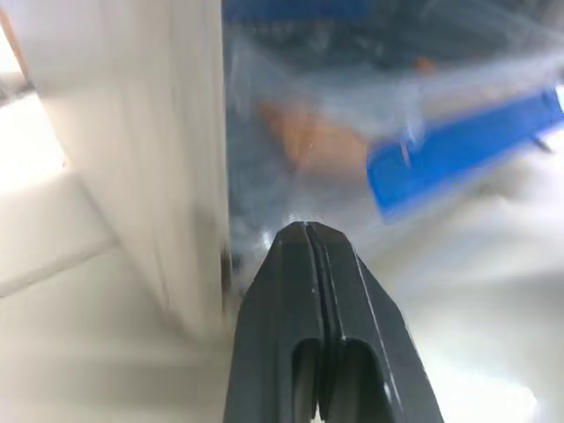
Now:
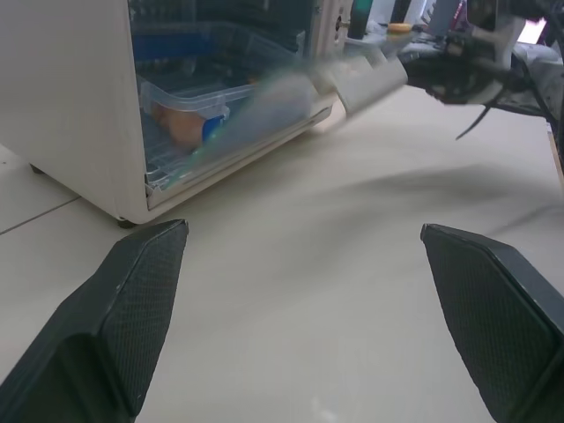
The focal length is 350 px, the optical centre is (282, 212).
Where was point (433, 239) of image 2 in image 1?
on the gripper
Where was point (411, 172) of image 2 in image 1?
out of view
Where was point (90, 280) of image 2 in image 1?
on the gripper
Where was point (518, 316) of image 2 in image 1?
on the gripper
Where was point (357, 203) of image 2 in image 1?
out of view
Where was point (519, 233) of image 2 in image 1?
out of view
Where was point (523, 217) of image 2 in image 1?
out of view
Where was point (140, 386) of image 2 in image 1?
on the gripper
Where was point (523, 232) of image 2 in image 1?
out of view
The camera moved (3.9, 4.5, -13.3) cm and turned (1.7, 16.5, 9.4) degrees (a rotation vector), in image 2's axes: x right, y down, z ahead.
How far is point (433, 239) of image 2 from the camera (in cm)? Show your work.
In image 1: it moves with the camera, so can't triangulate
Depth ~ 9.7 cm
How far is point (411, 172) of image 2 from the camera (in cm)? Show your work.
In image 1: out of view, so can't triangulate
Depth ~ 37.0 cm
